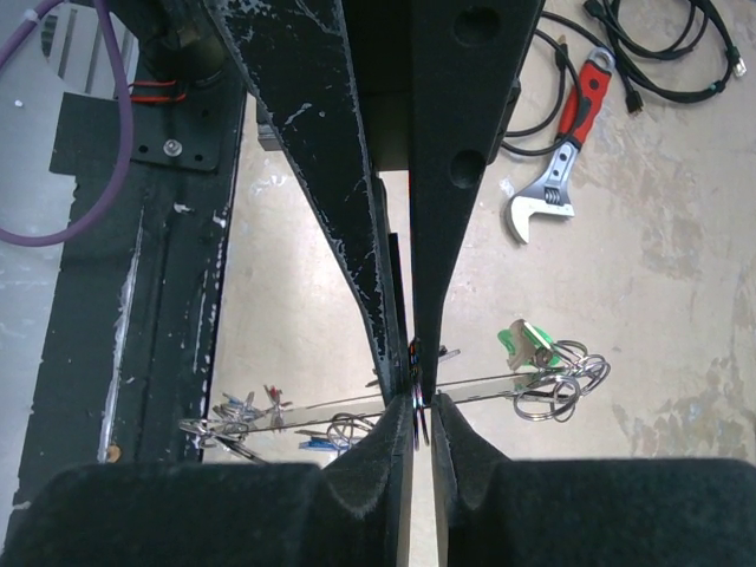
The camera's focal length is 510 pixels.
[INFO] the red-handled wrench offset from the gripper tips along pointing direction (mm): 326
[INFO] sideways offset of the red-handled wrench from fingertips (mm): right 113
